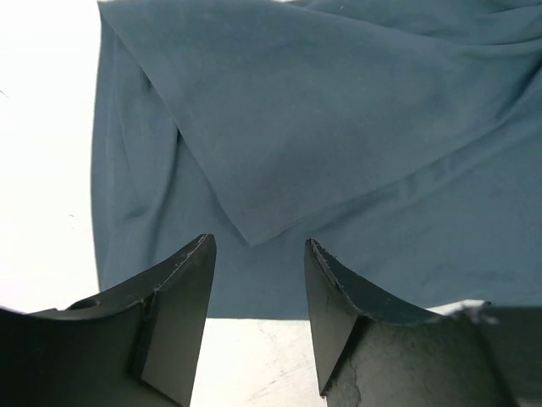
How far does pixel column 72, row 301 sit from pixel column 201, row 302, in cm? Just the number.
23.5
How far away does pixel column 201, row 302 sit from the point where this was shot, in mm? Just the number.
127
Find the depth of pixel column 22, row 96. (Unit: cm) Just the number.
27.3
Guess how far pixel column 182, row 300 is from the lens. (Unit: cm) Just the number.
10.0
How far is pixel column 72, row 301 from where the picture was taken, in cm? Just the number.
29.9
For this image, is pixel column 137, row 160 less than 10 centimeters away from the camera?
no
